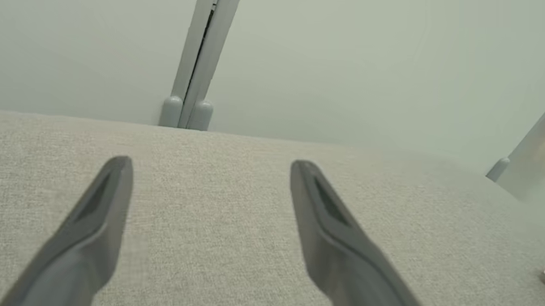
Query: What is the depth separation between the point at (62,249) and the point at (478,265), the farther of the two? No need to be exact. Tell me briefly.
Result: My estimate is 37 cm.
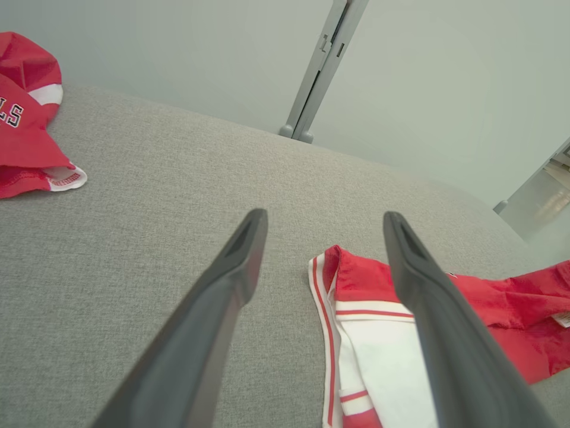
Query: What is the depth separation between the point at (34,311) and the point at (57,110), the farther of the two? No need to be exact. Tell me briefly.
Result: My estimate is 14 cm.
